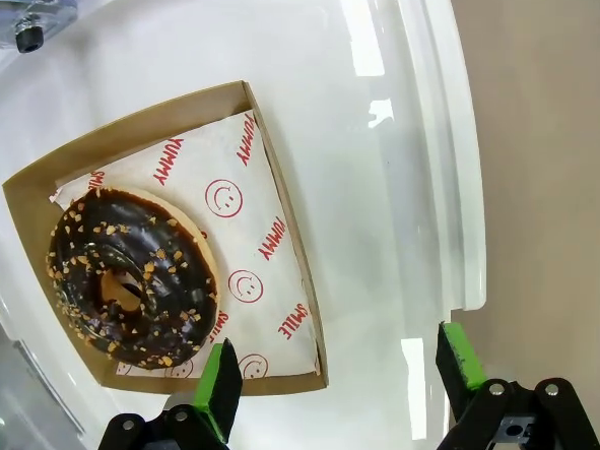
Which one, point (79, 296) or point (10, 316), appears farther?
point (10, 316)

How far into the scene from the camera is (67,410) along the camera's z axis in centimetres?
23.3

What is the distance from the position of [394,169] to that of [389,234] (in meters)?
0.03

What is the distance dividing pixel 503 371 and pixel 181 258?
190 millimetres

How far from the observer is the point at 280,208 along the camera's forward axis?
0.514ft

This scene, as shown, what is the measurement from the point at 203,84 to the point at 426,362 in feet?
0.56

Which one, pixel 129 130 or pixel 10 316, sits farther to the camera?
pixel 10 316

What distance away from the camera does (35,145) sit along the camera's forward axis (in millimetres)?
164

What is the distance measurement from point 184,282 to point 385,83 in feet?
0.37

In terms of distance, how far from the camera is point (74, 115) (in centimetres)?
15.5

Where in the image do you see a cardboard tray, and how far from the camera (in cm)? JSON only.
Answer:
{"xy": [131, 137], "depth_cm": 14.6}

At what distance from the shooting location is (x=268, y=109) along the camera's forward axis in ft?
0.47

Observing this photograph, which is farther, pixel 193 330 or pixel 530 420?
pixel 193 330

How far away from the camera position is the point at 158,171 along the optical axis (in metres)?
0.16

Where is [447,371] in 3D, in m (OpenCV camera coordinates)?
(0.052, 0.052, 0.117)

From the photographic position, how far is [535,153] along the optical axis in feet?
0.47

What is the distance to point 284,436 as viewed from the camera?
0.710 ft

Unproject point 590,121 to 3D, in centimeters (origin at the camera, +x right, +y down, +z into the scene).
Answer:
(13.8, -5.0, 13.1)
